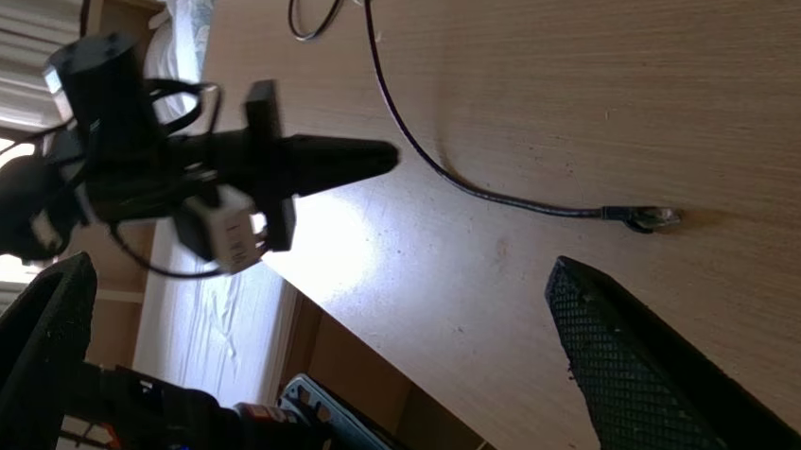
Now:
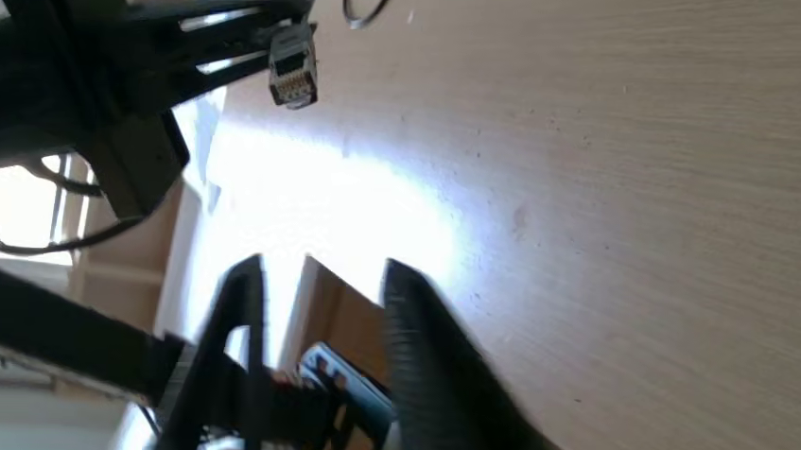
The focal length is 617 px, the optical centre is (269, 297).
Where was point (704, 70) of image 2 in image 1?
[690, 96]
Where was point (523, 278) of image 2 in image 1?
[508, 313]
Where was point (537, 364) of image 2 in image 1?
[528, 405]
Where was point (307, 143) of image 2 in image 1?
hidden
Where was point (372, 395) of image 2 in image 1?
[356, 429]
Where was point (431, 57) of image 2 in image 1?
[401, 78]
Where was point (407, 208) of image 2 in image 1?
[383, 236]
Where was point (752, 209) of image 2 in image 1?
[750, 246]
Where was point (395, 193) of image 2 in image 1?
[371, 219]
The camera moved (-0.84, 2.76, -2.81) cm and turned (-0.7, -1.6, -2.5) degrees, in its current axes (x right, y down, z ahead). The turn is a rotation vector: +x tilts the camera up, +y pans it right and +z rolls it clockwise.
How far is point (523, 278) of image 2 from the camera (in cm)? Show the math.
Same point in image 1: (508, 313)
Lens distortion: small
Corrected for the turn = (508, 313) rotated by (0.7, 1.6, 2.5) degrees = (527, 317)
Disparity in y = 317 - 278 = 39 px
Pixels from centre = 317 - 297 = 20 px
Depth = (focal length * move down - pixels from centre * move ahead) / disparity = (617 * 2.76 - 20 * (-2.81)) / 39 = (1702.92 - (-56.2)) / 39 = 1759.12 / 39 = 45.1 cm
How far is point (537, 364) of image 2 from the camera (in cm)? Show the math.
Same point in image 1: (528, 405)
Lens distortion: small
Corrected for the turn = (528, 405) rotated by (0.7, 1.6, 2.5) degrees = (543, 410)
Disparity in y = 410 - 364 = 46 px
Pixels from centre = 410 - 297 = 113 px
Depth = (focal length * move down - pixels from centre * move ahead) / disparity = (617 * 2.76 - 113 * (-2.81)) / 46 = (1702.92 - (-317.53)) / 46 = 2020.45 / 46 = 43.9 cm
